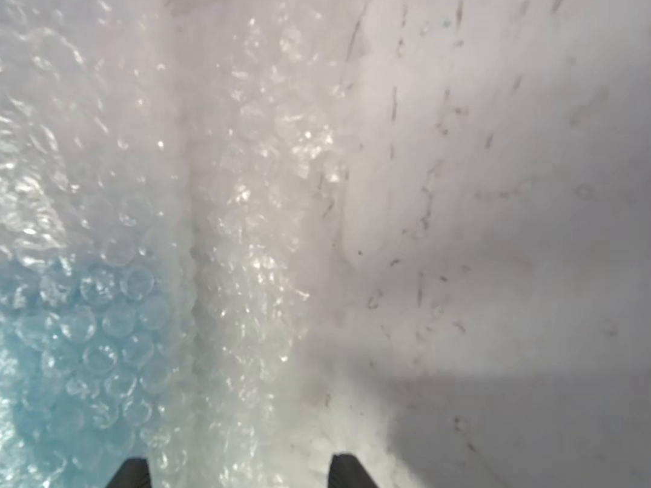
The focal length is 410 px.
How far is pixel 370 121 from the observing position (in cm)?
10.8

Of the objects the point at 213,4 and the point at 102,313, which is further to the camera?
the point at 213,4

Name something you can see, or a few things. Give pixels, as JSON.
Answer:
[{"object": "wine glass", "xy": [37, 389]}]

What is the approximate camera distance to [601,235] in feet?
0.285

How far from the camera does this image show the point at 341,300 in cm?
11.5

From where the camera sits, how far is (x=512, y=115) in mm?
93

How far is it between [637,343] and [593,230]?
19mm

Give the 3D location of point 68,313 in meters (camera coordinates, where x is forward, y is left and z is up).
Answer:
(0.105, 0.074, -0.019)

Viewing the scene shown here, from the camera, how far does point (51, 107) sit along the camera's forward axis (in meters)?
0.093

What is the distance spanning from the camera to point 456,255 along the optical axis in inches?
3.91

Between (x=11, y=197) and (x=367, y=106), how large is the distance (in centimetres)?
9.6

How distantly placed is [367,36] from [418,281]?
0.058 metres

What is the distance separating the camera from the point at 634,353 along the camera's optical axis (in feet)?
0.280

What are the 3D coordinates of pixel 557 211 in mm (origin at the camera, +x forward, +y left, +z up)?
(90, -42, 6)

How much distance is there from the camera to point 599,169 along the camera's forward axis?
0.283 feet

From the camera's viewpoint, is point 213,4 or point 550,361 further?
point 213,4

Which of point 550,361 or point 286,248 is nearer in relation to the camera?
point 550,361

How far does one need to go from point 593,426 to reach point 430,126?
0.063m
